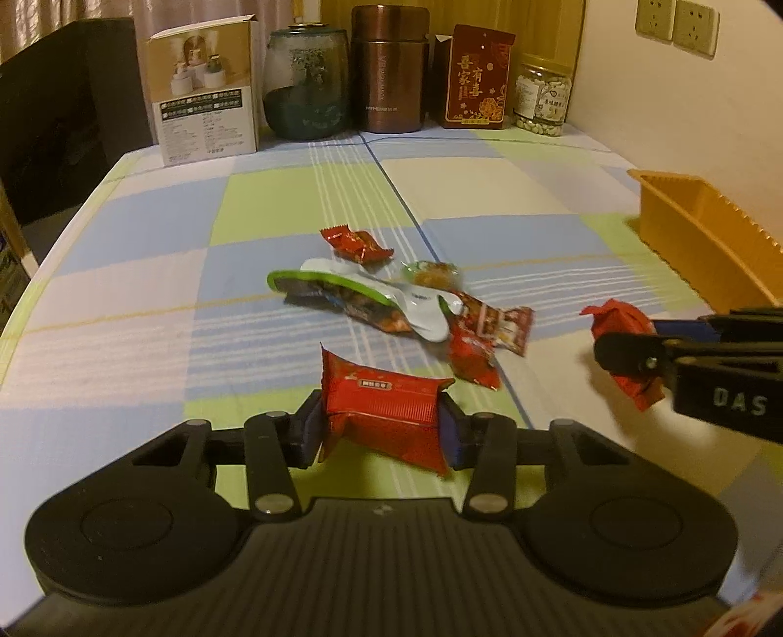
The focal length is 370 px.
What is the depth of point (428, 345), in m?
0.214
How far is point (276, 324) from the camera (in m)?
0.220
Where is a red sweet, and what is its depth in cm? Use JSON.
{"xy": [615, 315], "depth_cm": 15.5}
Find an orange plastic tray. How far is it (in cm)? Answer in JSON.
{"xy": [678, 211], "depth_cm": 23.5}
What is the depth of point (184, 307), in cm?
22.6
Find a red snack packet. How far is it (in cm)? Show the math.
Location: (357, 246)
Opposite edges: (320, 231), (388, 257)
Apparent size = sqrt((388 - 320)^2 + (257 - 231)^2) = 73 px
Real size ≈ 5.5 cm
Distance = focal length * real size / apparent size = 370 * 5.5 / 73 = 27.9 cm
